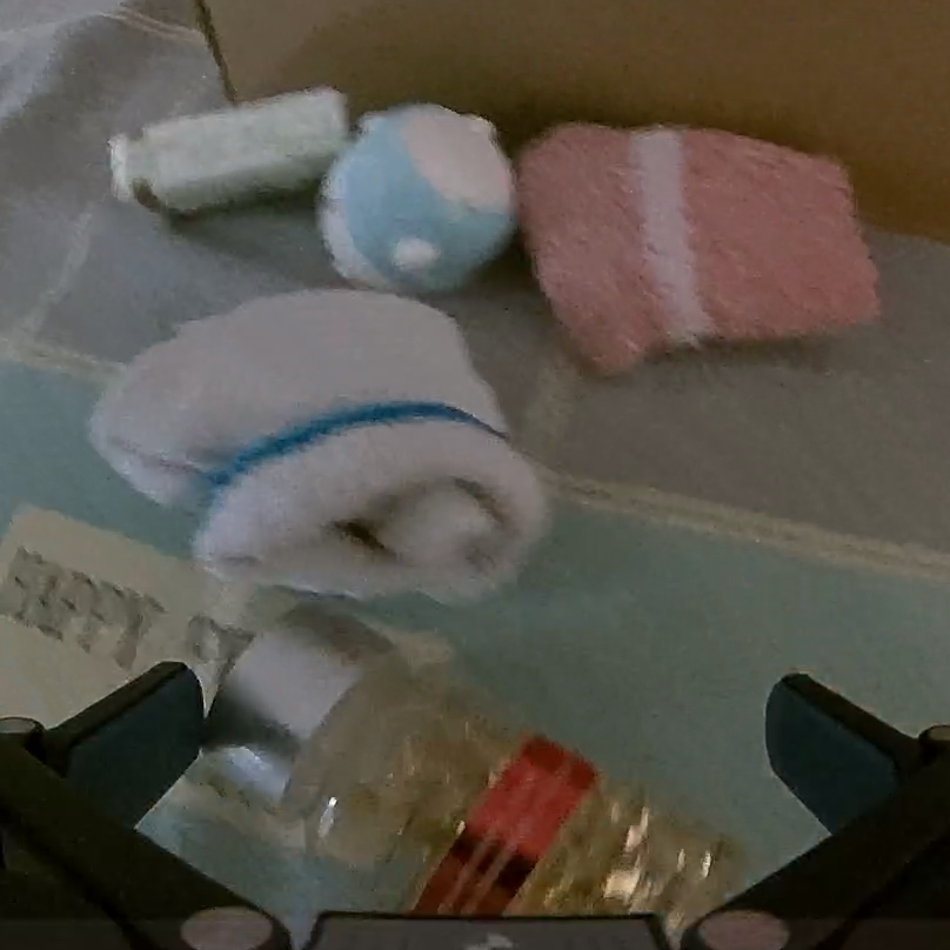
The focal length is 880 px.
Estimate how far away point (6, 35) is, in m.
0.309
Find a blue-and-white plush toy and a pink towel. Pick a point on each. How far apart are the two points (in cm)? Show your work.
Blue-and-white plush toy: at (422, 196), depth ≈ 19.0 cm
Pink towel: at (664, 239), depth ≈ 19.3 cm
Difference in the image plane ≈ 5.6 cm
Depth difference = 19.3 - 19.0 = 0.3 cm
Total distance = √(difference in the image plane² + depth difference²) = √(5.6² + 0.3²) = 5.6 cm
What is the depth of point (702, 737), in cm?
17.1
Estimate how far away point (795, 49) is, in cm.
18.5
